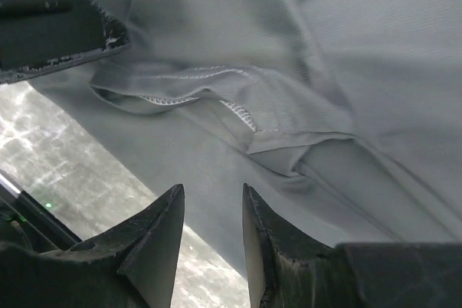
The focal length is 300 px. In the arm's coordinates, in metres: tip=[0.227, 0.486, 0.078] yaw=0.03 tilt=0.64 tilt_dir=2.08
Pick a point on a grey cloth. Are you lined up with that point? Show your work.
Grey cloth: at (307, 87)
Where the gripper would land if lowered straight down: (244, 156)
Gap right in the image: about 0.036 m
Gap up in the image: about 0.047 m
Image right, in the arm's axes = (cos(yaw), sin(yaw)) = (cos(0.03), sin(0.03)) = (1.000, 0.030)
Image up, in the arm's axes = (-sin(yaw), cos(yaw)) = (-0.030, 1.000)
Move = gap right * image right + gap up * image up = 0.036 * (1.000, 0.030) + 0.047 * (-0.030, 1.000) = (0.035, 0.048) m
Goal = tip + move = (0.227, 0.486) + (0.035, 0.048) = (0.262, 0.534) m
Distance to move = sqrt(0.035^2 + 0.048^2) = 0.059 m
Lined up (within 0.02 m)? 0.059 >= 0.02, so no
